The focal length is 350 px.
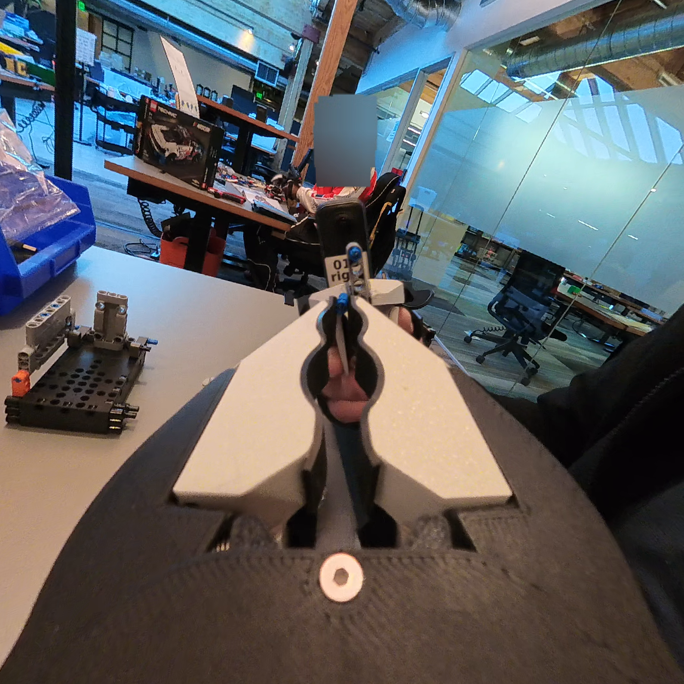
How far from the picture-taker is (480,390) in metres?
0.09

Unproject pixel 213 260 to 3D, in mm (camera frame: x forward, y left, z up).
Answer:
(2096, 781, 498)

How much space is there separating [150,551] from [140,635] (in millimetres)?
13

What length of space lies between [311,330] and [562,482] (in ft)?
0.24

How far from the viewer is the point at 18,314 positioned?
0.36 metres

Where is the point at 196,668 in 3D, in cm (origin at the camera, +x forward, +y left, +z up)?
(4.2, 1.7, -3.9)

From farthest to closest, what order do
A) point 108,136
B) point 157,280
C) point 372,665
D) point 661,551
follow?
point 108,136
point 157,280
point 661,551
point 372,665

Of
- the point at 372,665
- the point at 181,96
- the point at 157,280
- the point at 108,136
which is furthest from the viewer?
the point at 108,136

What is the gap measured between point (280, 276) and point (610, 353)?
4123 millimetres

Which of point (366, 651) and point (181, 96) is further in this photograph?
point (181, 96)

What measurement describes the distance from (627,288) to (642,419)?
186.1cm

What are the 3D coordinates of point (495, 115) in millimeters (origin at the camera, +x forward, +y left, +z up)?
(2889, -1286, 1916)

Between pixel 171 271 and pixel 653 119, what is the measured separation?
2386 mm

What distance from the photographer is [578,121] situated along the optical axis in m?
2.11

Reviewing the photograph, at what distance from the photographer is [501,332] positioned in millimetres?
3479

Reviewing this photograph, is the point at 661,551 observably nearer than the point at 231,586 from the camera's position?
No

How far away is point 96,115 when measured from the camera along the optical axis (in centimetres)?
427.6

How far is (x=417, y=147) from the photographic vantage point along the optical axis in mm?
3928

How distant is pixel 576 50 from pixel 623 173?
62.54 inches

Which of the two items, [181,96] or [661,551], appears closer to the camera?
[661,551]

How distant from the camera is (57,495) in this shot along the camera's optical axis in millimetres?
229

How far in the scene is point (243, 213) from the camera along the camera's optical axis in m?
1.50

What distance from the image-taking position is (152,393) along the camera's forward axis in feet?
1.10
